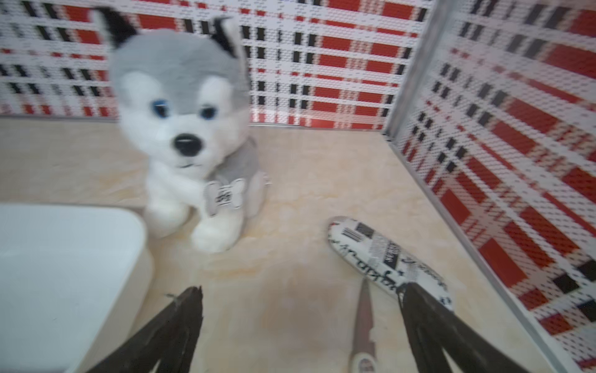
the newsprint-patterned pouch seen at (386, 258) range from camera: 9.9 inches
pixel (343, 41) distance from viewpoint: 18.3 inches
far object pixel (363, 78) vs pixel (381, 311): pixel (363, 78)
